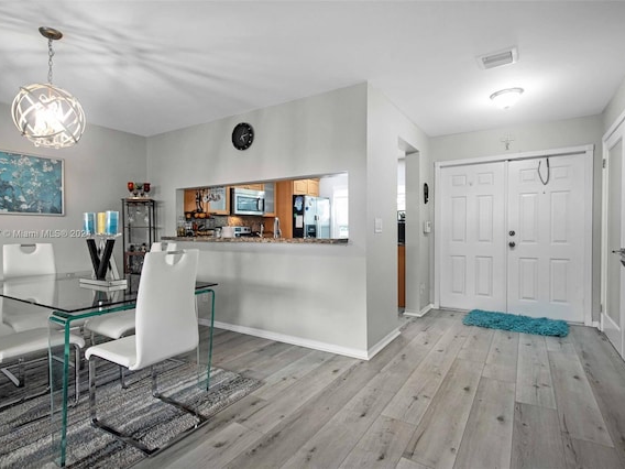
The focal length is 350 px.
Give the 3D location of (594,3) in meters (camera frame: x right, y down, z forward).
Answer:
(1.61, -1.32, 2.04)

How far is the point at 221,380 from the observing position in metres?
2.54

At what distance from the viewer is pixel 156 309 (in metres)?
1.81

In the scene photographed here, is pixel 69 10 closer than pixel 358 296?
Yes

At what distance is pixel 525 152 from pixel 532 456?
361cm

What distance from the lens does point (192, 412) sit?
2.10m

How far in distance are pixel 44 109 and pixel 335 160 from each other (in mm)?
2194

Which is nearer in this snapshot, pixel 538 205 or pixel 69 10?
pixel 69 10

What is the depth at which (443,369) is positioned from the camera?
9.22 feet

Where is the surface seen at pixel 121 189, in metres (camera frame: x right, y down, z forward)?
(-2.51, -0.58, 4.49)

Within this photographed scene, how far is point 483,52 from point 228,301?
10.9 ft

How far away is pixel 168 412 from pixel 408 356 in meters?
1.99

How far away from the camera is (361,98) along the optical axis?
305 centimetres

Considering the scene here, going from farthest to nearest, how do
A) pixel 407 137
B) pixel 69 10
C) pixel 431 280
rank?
pixel 431 280 → pixel 407 137 → pixel 69 10

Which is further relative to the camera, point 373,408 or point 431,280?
point 431,280

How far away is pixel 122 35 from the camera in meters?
2.28

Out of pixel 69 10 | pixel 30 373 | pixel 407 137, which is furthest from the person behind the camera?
pixel 407 137

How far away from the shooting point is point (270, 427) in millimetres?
1955

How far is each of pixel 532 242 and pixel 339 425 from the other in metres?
3.56

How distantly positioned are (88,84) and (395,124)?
2.92 metres

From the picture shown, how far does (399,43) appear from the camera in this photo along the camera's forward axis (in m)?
2.44

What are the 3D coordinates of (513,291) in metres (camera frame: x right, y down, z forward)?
(2.50, 0.71, 4.42)

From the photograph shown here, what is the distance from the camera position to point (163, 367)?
9.17 ft
